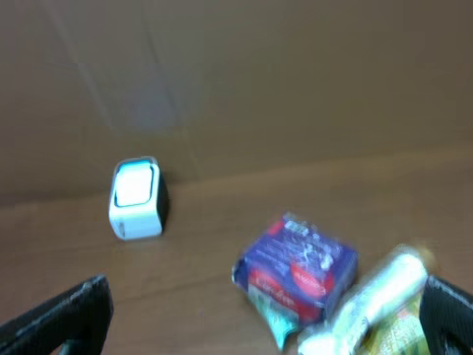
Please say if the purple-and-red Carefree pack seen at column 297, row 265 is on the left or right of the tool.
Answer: right
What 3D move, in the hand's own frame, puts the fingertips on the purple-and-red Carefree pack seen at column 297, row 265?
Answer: right: 0.039 m, down: 0.195 m, forward: 0.244 m
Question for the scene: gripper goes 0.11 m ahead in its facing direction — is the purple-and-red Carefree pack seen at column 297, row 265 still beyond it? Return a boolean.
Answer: true
